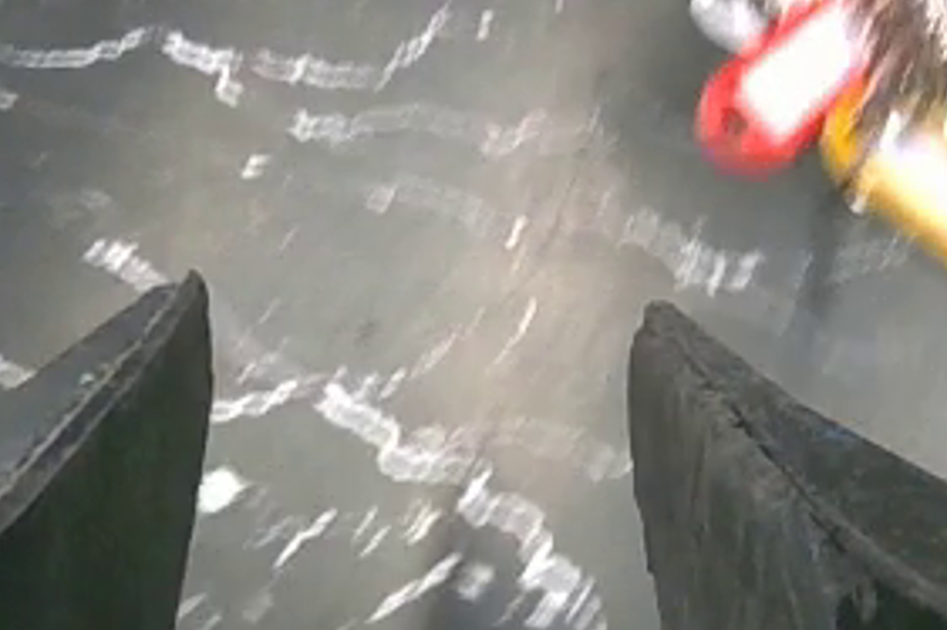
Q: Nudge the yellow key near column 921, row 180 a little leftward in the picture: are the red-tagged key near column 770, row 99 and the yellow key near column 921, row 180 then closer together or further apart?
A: Closer together.
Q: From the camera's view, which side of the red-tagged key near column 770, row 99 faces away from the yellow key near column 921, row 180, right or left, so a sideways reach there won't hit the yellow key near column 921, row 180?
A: Left.
